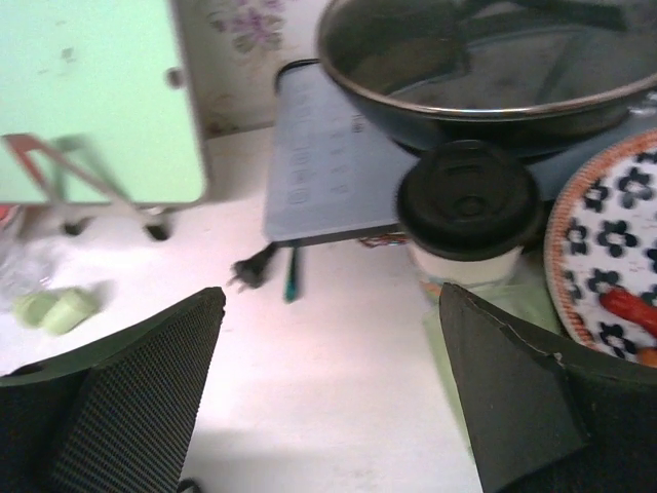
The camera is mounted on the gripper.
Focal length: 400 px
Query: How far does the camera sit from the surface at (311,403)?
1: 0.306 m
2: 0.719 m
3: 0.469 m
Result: 1
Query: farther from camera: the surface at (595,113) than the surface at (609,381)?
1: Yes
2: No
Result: 1
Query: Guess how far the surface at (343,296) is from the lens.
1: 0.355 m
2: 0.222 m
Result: 1
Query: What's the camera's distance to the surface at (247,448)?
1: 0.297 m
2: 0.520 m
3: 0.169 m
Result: 1
